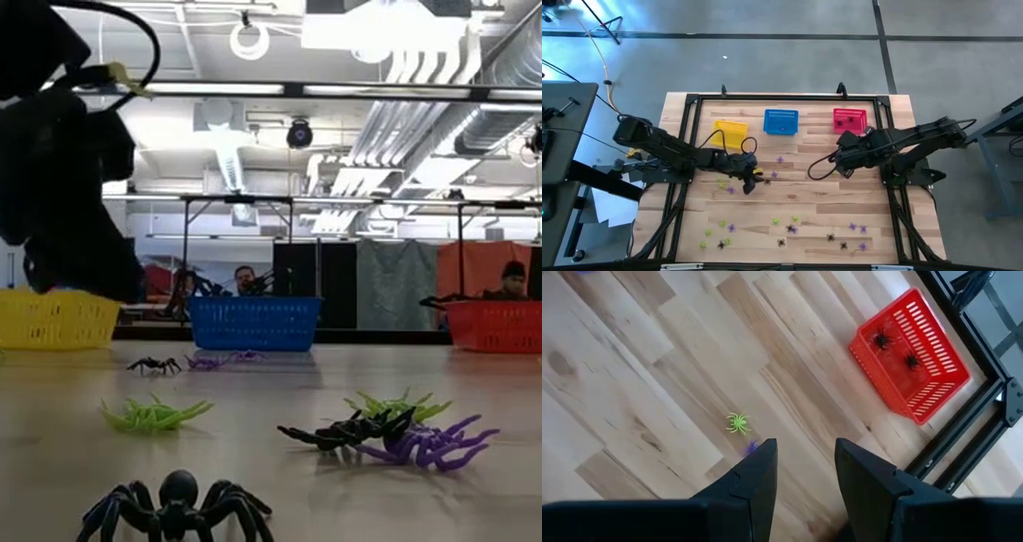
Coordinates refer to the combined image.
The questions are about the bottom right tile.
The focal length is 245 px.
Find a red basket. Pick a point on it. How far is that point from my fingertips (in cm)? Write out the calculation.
Where the fingertips would meet: at (810, 448), depth ≈ 10.9 cm
Red basket: at (915, 352), depth ≈ 38.1 cm
Ahead = object depth - fingertip depth = 38.1 - 10.9 = 27.2 cm
Right of the fingertips ≈ 19.1 cm
Down from the fingertips ≈ -10.4 cm
Straight-line distance = √(ahead² + right² + down²) = √(27.2² + 19.1² + (-10.4)²) = 34.8 cm
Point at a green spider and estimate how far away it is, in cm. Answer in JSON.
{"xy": [738, 424], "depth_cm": 32.0}
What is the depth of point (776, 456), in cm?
8.9
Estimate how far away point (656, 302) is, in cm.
30.0
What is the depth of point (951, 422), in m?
0.39
